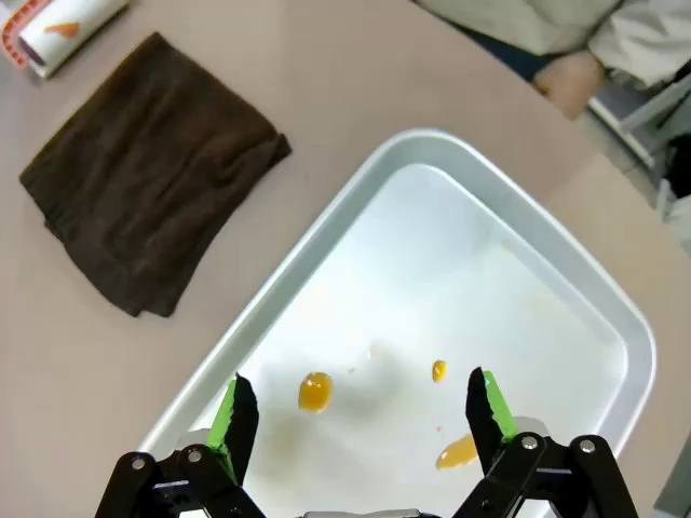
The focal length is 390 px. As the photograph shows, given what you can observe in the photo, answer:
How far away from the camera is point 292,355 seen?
0.791 feet

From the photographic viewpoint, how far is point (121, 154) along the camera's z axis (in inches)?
9.29

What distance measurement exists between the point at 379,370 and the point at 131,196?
20.0 centimetres

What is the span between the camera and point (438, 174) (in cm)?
27.4

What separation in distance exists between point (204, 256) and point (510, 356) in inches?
8.78

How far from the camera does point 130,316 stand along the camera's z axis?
233 millimetres

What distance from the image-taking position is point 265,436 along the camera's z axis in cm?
23.1

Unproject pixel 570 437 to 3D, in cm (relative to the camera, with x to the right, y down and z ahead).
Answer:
(18.0, 13.7, 25.7)

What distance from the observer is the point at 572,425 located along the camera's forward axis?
25.9 centimetres

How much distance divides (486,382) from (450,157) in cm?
18.7

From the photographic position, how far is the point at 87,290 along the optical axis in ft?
0.759

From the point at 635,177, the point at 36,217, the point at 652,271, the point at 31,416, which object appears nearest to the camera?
the point at 31,416

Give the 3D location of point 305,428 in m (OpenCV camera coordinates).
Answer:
(-0.025, 0.103, 0.235)

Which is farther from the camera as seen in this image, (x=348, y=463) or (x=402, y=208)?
(x=402, y=208)

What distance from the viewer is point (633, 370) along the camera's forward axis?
0.873 ft

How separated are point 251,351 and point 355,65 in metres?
0.229

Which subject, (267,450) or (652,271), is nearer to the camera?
(267,450)

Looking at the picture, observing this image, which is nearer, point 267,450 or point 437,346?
point 267,450

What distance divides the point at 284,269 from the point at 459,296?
0.400 feet

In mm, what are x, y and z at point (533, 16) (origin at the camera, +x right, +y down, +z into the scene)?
(207, -273, 333)

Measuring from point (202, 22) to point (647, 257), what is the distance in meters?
0.458

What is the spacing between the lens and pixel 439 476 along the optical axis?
0.792 ft

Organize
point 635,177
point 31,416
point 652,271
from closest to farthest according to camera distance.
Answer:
1. point 31,416
2. point 652,271
3. point 635,177
